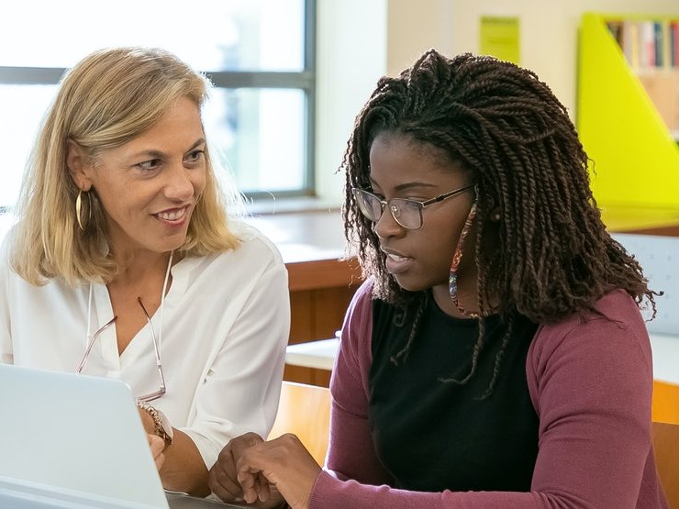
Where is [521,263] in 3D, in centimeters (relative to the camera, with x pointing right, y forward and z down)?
(19, 131, 1)

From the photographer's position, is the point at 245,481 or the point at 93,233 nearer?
the point at 245,481

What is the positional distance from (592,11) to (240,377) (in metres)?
4.20

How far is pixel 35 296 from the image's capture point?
5.90 ft

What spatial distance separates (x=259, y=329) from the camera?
5.77 feet

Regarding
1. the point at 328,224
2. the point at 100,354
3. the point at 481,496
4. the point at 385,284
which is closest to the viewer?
the point at 481,496

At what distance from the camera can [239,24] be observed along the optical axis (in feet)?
15.8

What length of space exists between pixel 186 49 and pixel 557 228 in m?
3.52

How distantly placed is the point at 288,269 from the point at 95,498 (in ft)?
8.07

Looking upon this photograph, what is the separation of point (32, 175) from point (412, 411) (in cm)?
73

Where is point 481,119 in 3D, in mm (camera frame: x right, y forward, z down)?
(145, 1316, -138)

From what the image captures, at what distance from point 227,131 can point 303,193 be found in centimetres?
48

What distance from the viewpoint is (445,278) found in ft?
4.51

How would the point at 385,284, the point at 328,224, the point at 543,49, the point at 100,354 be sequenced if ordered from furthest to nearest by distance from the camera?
the point at 543,49
the point at 328,224
the point at 100,354
the point at 385,284

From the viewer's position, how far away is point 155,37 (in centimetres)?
460

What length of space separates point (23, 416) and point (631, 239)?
2081 mm

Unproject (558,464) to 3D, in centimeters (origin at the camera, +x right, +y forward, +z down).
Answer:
(21, 123, 20)

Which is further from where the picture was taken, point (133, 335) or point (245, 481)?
point (133, 335)

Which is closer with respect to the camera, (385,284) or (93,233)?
(385,284)

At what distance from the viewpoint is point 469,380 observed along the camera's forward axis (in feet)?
4.52

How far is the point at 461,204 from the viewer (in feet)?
4.37

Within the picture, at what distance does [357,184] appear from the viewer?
59.3 inches

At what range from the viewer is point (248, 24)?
4.86 metres
